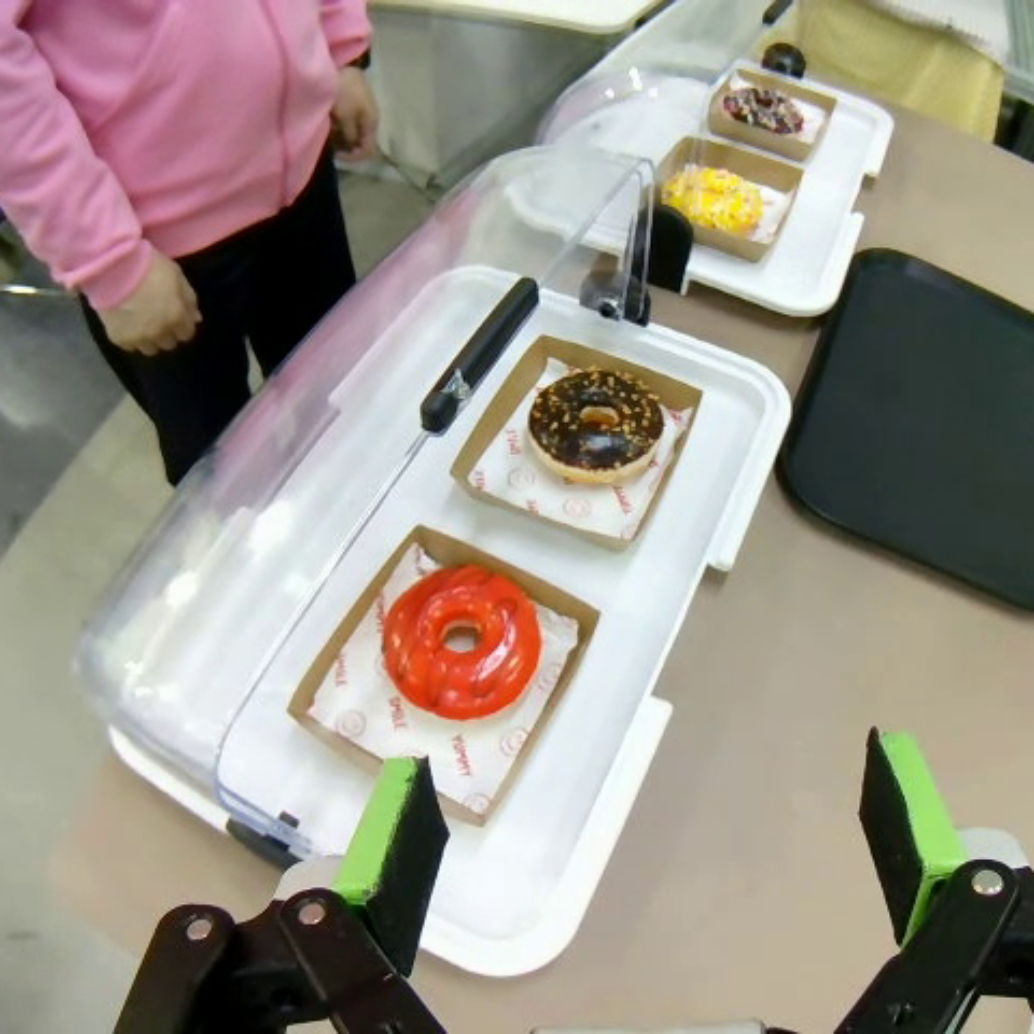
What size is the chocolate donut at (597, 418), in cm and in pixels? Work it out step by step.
True span ~ 9.2 cm
Edge pixels: (528, 420), (661, 431)
Span in pixels = sqrt((661 - 528)**2 + (431 - 420)**2) = 133 px
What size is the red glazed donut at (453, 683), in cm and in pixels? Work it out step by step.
True span ~ 8.8 cm
Edge pixels: (384, 643), (539, 643)
Span in pixels = 539 - 384 = 155 px
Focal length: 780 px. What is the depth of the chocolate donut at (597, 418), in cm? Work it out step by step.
Distance = focal length * true span / span in pixels = 780 * 9.2 / 133 = 54.0 cm
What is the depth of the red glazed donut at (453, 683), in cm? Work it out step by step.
Distance = focal length * true span / span in pixels = 780 * 8.8 / 155 = 44.3 cm
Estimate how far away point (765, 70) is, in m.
0.847
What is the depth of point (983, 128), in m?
1.455
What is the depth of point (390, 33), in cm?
167.8
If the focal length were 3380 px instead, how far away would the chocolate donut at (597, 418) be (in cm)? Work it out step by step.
Distance = focal length * true span / span in pixels = 3380 * 9.2 / 133 = 233.8 cm
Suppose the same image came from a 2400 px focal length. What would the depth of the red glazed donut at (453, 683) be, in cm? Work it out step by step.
Distance = focal length * true span / span in pixels = 2400 * 8.8 / 155 = 136.3 cm
